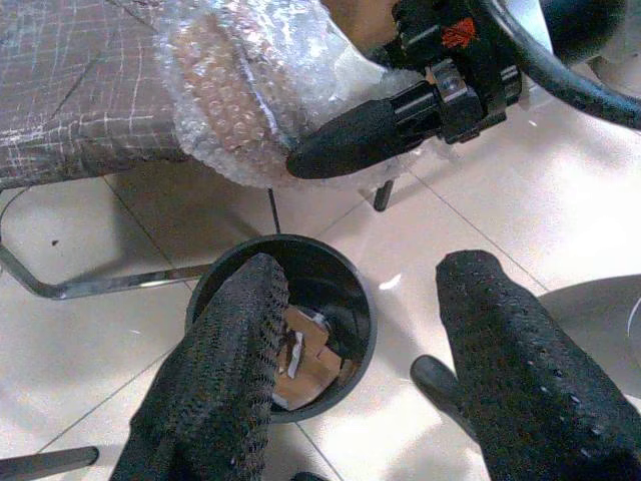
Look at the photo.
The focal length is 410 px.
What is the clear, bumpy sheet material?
Bubble wrap
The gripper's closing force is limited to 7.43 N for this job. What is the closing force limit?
The closing force limit is 7.43 N.
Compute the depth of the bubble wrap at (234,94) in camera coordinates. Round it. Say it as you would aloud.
Eighteen centimetres.
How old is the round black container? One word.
Unknown
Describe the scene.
Two dark, textured gripper fingers point down over a pale tiled floor with a round black bin holding brown scraps. Above the bin are some clear bubble wrap, a crinkled grey-brown covered surface and black equipment with a cable.
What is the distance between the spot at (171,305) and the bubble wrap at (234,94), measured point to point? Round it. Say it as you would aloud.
Sixty-six centimetres.
